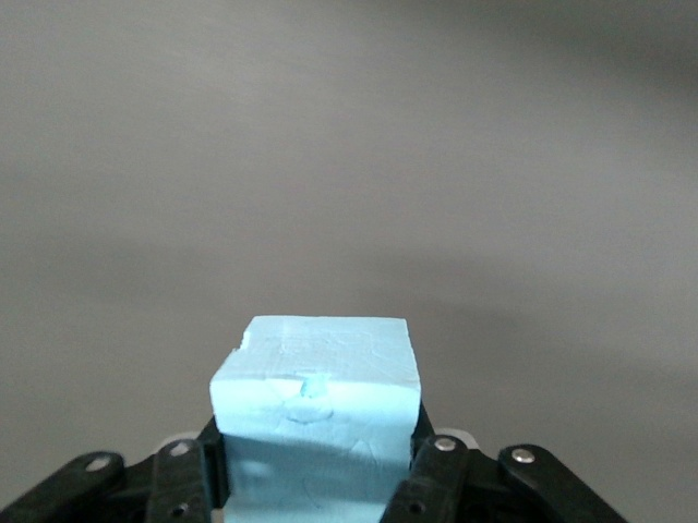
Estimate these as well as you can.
nearer item, pixel <639, 157> vs pixel <137, 341> = Pixel <639, 157>
depth reading for pixel <532, 284> = 463 millimeters
pixel <349, 44> camera distance = 403 millimeters
estimated depth of pixel <454, 325> = 478 millimeters
true distance pixel <349, 44> to pixel <532, 284> = 314 millimeters
pixel <221, 284> depth from viewpoint = 470 millimeters
